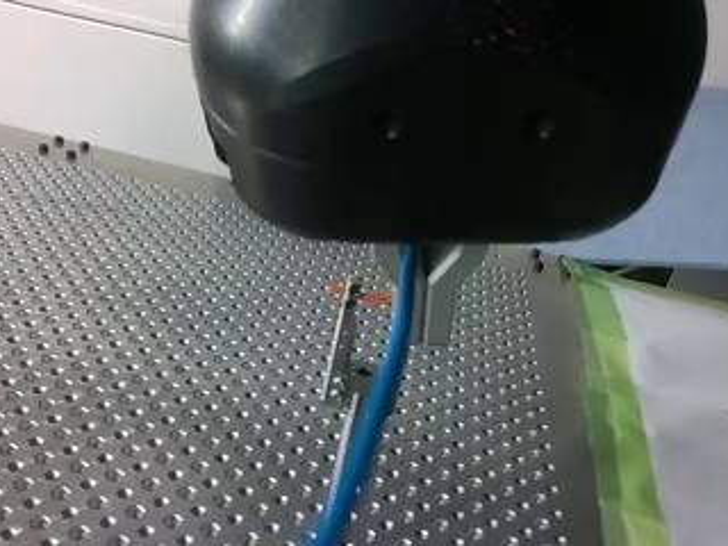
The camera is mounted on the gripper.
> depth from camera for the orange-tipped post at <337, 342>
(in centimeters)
Approximately 28.5 cm.
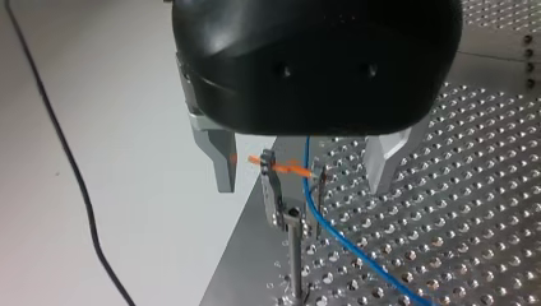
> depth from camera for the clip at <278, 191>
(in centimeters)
Approximately 20.6 cm.
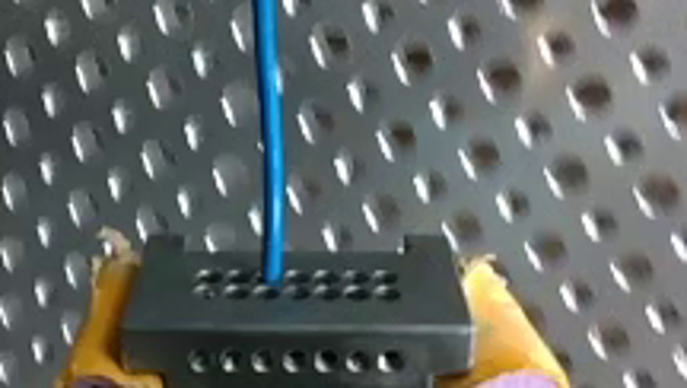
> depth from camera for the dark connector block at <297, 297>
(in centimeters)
Approximately 11.8 cm.
